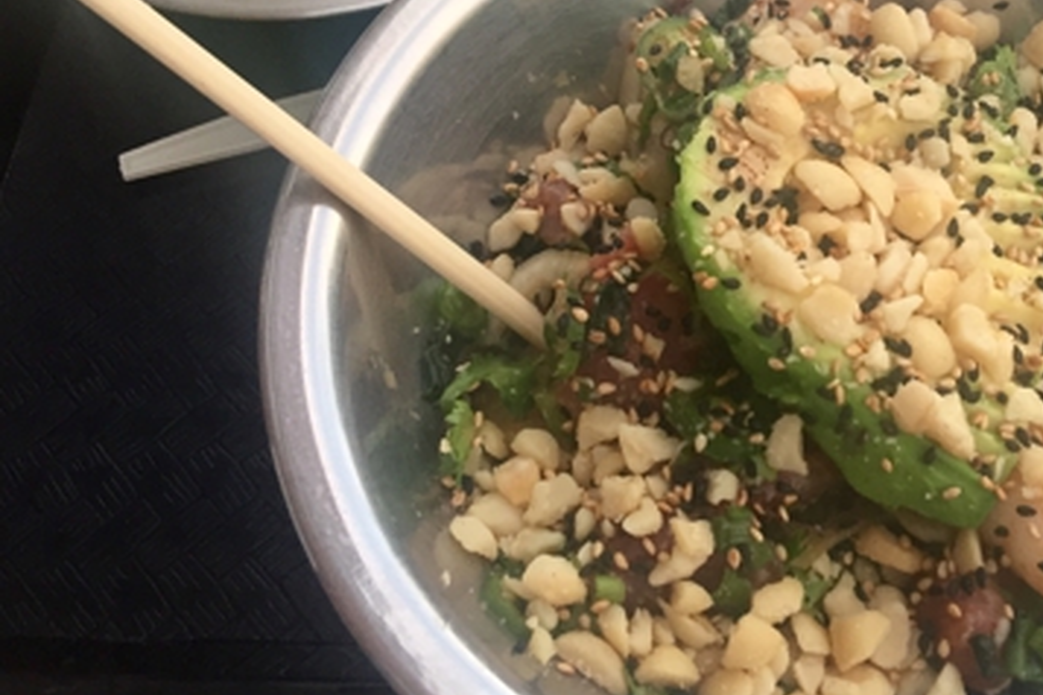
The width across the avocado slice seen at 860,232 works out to 6.2cm.
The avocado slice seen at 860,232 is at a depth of 33.3cm.
